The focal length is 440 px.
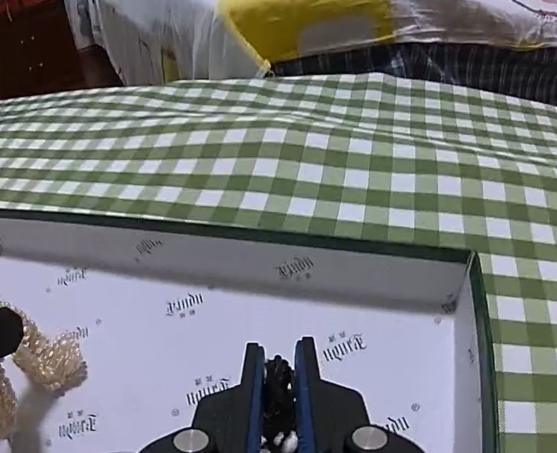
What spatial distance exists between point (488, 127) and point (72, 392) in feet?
1.203

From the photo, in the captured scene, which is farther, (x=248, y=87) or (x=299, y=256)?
(x=248, y=87)

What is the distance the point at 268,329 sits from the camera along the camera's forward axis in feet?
0.601

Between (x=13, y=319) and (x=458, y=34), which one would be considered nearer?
(x=13, y=319)

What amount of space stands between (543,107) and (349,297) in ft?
1.089

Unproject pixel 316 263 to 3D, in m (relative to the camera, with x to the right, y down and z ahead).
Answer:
(0.016, 0.016, 0.185)

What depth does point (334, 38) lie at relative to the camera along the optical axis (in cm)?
46.9

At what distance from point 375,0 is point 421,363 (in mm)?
448

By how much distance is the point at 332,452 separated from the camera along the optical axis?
0.070m

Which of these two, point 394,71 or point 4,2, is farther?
point 4,2

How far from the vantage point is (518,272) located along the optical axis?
198 millimetres

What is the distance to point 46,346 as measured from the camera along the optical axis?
163mm

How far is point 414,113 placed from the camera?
1.196 ft

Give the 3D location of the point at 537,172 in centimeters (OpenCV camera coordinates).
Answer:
(17.2, -3.8, 24.9)

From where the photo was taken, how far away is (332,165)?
0.267 m

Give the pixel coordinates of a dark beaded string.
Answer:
(279,387)

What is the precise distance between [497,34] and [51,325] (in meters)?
0.689

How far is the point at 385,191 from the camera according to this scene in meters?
0.250
